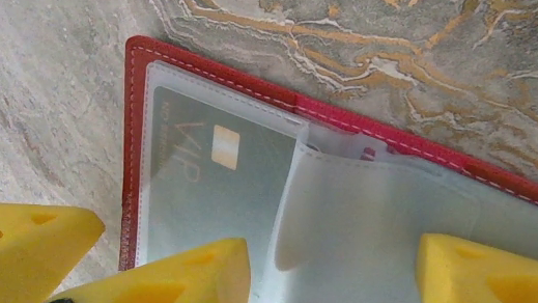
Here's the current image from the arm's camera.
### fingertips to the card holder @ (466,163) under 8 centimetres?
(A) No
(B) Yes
(B)

